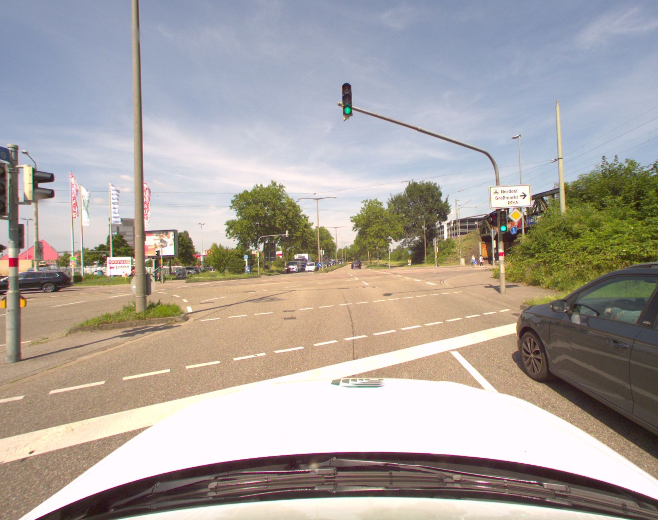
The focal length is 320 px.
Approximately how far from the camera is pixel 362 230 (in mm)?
59213

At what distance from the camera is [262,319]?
333 inches

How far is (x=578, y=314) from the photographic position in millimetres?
2975

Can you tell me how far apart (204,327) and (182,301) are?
21.1ft

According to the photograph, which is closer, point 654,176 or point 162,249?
point 654,176

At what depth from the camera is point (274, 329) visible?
7255mm

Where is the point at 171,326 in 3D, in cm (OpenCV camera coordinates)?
(-373, 158, 801)

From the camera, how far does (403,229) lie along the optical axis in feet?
187

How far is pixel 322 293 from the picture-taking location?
14061 mm

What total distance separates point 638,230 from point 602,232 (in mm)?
1216

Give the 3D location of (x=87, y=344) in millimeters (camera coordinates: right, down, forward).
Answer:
(-4546, 1587, 6477)

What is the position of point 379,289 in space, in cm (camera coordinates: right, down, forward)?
(244, 139, 1530)

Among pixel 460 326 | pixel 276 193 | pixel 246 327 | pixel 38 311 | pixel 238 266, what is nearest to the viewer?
pixel 460 326

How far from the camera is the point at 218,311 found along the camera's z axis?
10035 millimetres

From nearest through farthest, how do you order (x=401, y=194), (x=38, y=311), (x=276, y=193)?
(x=38, y=311) → (x=276, y=193) → (x=401, y=194)

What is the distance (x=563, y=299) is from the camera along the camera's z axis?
312 centimetres

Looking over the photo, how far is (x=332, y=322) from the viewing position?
7.69 meters

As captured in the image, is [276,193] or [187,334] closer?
[187,334]

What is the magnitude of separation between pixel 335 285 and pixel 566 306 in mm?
15481

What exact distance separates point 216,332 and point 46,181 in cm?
389

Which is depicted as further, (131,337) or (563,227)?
(563,227)

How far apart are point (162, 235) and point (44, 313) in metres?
24.6

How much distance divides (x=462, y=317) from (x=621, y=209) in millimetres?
14167
